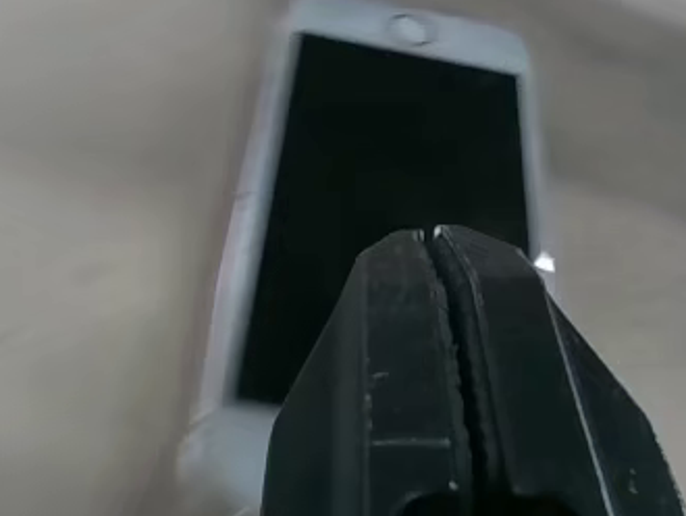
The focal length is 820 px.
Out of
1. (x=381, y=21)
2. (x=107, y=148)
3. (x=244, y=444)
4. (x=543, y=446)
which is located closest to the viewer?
(x=543, y=446)

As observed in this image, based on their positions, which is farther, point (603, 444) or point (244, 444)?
point (244, 444)

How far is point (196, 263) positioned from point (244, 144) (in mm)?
31

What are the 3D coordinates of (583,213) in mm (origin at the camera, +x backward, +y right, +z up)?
(-165, 48, 9)

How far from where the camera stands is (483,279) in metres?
0.08

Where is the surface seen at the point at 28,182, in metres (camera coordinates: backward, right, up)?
(-0.142, -0.055, 0.013)

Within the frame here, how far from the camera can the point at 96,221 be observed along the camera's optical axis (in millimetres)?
140

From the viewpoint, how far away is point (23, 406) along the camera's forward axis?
115 mm

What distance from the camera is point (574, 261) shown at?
0.16 metres

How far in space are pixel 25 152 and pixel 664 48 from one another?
163 millimetres

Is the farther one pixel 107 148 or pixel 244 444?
pixel 107 148

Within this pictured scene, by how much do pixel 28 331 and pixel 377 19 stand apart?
0.364 feet

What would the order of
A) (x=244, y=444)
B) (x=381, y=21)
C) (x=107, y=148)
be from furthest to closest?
1. (x=381, y=21)
2. (x=107, y=148)
3. (x=244, y=444)

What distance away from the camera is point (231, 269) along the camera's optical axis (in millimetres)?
138

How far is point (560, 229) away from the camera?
0.16 m

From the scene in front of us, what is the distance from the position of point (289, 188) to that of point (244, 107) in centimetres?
2.4

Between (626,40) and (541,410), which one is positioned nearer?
(541,410)

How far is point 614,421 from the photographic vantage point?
6.4 cm

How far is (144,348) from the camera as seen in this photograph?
125 millimetres

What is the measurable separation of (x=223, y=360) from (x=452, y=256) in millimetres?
57

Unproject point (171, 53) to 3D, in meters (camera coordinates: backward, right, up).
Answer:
(-0.172, -0.036, 0.043)

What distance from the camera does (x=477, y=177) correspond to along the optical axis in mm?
164
